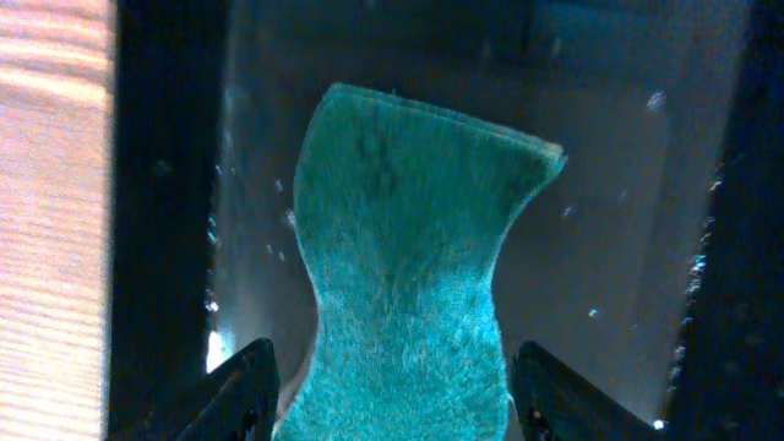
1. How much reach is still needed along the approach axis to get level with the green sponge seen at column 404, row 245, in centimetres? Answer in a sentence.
The approach-axis offset between the TCP and the green sponge seen at column 404, row 245 is 2 centimetres.
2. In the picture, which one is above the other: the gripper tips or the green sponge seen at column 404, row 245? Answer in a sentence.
In the picture, the green sponge seen at column 404, row 245 is above the gripper tips.
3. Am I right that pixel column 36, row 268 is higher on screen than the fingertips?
Yes.
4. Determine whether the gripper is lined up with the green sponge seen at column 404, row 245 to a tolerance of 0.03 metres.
yes
